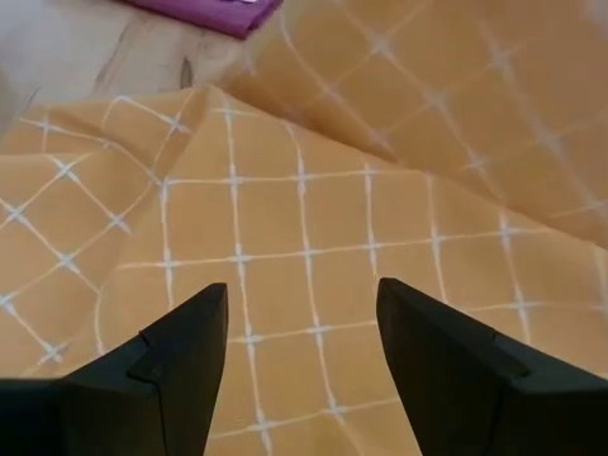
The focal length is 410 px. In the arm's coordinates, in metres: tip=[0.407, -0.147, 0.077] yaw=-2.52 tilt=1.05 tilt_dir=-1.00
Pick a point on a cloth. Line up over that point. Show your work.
Cloth: at (302, 215)
Going straight down, the gripper lands at: (274, 400)
Error right in the picture: about 0.016 m
Error up in the picture: about 0.099 m
Picture right, in the arm's axes = (cos(yaw), sin(yaw)) = (cos(-2.52), sin(-2.52)) = (-0.813, -0.582)
Picture up, in the arm's axes = (-sin(yaw), cos(yaw)) = (0.582, -0.813)
Move = error right * picture right + error up * picture up = 0.016 * (-0.813, -0.582) + 0.099 * (0.582, -0.813) = (0.045, -0.090) m
Target = tip + move = (0.407, -0.147) + (0.045, -0.090) = (0.452, -0.237) m
Length of the move = sqrt(0.045^2 + (-0.090)^2) = 0.101 m
Lined up before moving (within 0.02 m)? 0.101 >= 0.02, so no
